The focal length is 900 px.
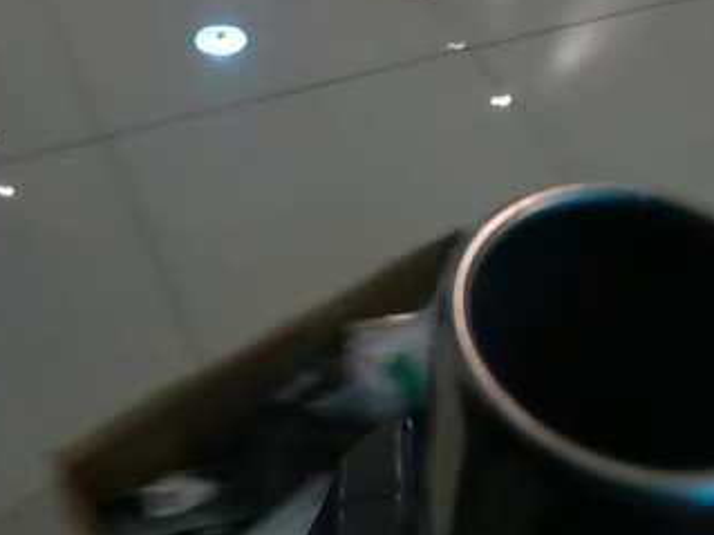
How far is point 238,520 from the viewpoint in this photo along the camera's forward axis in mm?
784

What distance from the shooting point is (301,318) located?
0.81 m

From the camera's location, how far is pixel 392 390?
2.455 ft

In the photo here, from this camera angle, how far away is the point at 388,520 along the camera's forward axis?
0.243ft

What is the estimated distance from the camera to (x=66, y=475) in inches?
28.08

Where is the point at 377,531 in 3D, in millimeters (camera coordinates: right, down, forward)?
(2, 22, 73)

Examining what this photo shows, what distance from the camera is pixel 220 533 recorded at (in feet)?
2.55

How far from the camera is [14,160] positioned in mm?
1137

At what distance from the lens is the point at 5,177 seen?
1.12 metres

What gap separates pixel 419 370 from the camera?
0.75 m
